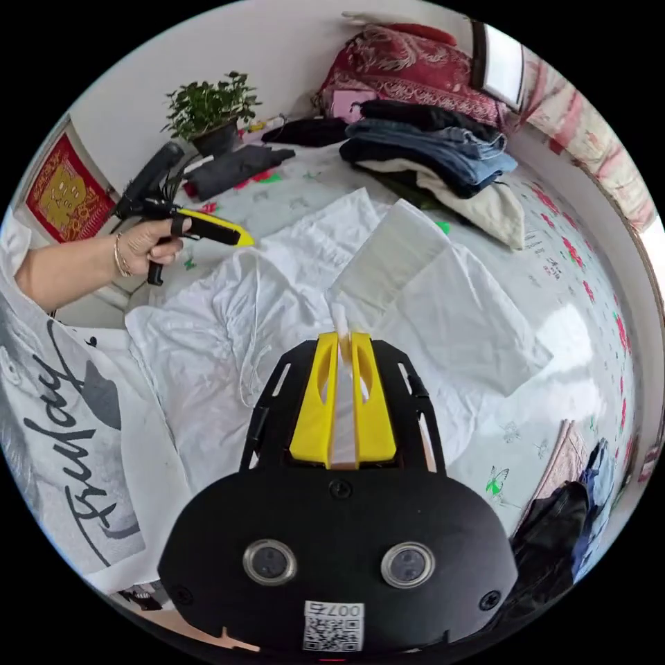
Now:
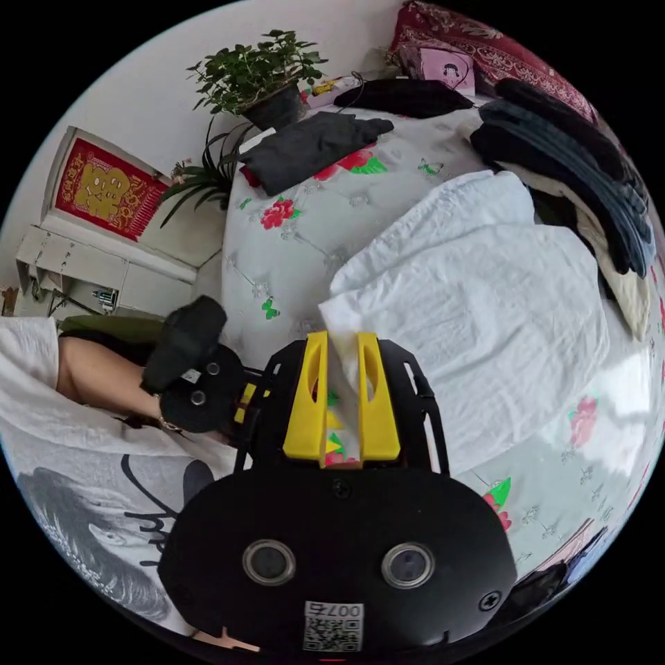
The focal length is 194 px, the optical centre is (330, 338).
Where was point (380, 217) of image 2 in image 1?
[266, 204]
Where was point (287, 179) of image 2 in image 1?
[214, 189]
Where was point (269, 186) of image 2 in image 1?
[201, 193]
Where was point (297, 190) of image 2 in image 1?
[220, 196]
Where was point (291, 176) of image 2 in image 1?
[218, 187]
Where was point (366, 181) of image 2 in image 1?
[267, 186]
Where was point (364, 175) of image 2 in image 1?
[266, 184]
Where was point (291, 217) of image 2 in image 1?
[214, 211]
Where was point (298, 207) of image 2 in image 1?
[219, 205]
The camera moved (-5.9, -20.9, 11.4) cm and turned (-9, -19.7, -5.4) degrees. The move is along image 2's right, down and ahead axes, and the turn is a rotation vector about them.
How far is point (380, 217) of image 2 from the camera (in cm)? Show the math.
In image 1: (266, 204)
Lens distortion: too large to triangulate
Depth by eye ≈ 23.4 cm
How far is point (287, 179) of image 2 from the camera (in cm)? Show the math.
In image 1: (214, 189)
Lens distortion: too large to triangulate
Depth by eye ≈ 30.0 cm
